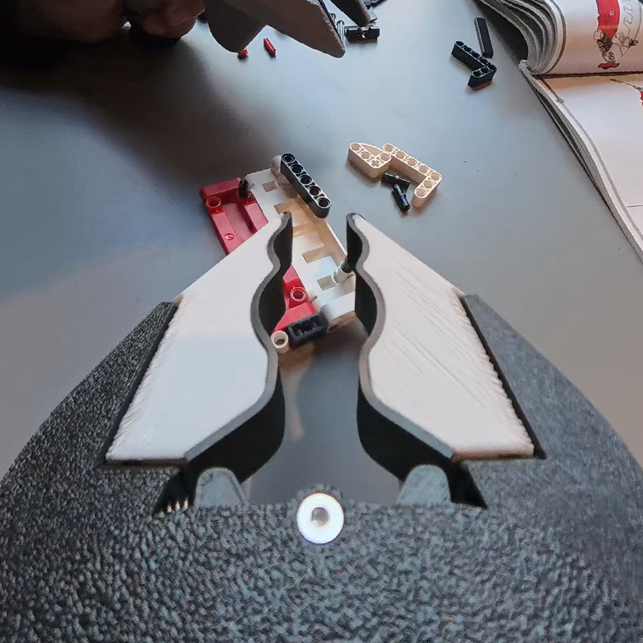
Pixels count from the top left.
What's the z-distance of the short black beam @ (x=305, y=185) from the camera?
Close to 7.4 in.
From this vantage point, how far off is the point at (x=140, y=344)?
3.3 in, roughly.
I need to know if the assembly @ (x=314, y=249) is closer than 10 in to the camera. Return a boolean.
True
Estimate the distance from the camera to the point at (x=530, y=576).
Around 2.0 in.
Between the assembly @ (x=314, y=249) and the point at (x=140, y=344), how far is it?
Somewhere around 4.8 in.
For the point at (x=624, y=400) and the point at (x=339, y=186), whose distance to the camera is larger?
the point at (x=339, y=186)
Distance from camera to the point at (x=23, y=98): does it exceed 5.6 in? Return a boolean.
True
